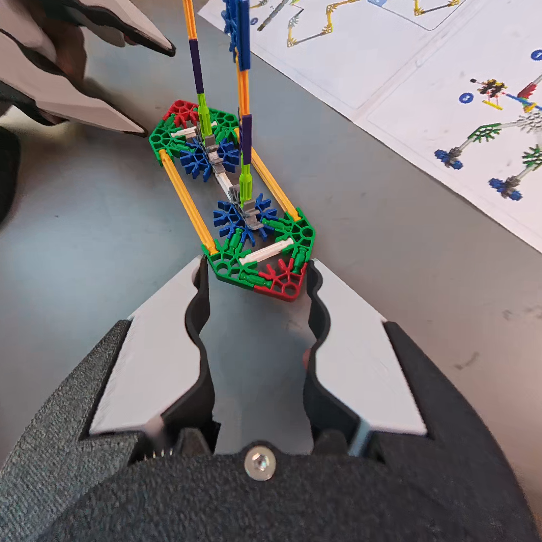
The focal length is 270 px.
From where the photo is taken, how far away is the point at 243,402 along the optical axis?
150 millimetres

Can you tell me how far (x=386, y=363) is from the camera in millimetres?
77

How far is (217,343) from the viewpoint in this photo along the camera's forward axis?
164 mm

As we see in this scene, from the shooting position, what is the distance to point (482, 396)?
0.123 m

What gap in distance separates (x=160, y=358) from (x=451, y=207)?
0.515 ft

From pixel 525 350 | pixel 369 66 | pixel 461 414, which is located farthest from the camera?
pixel 369 66

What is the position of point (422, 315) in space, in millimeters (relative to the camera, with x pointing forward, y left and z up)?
(139, -75, -23)

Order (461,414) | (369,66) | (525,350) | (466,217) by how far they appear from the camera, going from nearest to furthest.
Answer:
1. (461,414)
2. (525,350)
3. (466,217)
4. (369,66)

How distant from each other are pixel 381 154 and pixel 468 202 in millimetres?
54

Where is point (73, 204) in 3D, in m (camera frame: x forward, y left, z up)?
(0.234, 0.174, 0.057)

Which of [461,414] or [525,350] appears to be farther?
[525,350]

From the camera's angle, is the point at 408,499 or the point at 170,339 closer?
the point at 408,499

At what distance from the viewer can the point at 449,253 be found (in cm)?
14.4

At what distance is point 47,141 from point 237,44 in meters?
0.281

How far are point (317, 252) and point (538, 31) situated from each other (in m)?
0.166

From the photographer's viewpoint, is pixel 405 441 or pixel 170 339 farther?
pixel 170 339

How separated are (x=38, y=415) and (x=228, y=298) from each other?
116mm

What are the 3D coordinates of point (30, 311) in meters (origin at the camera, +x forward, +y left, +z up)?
(0.215, 0.201, -0.035)

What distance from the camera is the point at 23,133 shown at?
0.926 ft

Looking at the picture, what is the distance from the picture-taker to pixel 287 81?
203 mm

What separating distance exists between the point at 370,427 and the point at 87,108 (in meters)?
0.232

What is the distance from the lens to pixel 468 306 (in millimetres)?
134

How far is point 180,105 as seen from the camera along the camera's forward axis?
0.199 m
